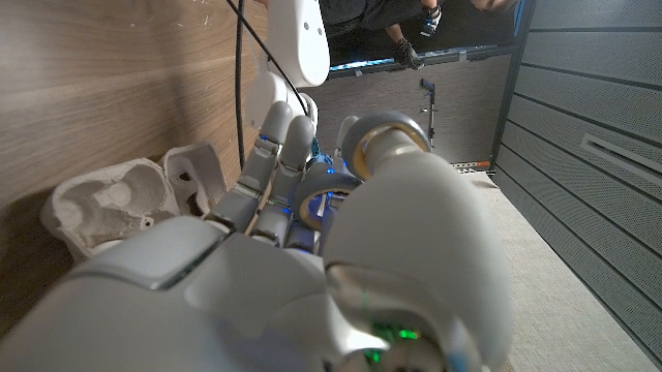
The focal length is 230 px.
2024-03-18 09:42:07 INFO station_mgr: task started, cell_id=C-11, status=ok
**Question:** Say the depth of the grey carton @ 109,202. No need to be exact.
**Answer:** 8 inches

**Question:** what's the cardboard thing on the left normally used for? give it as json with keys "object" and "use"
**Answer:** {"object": "egg carton", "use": "holding and protecting eggs"}

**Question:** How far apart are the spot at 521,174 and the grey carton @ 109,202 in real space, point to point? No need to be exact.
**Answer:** 93 inches

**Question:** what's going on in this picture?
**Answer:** a white and grey robot hand is reaching out near a wooden surface with an egg carton on it, and part of a person in dark clothes and gloves shows at the top.

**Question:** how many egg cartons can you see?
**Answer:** just one

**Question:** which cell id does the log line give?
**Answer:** C-11

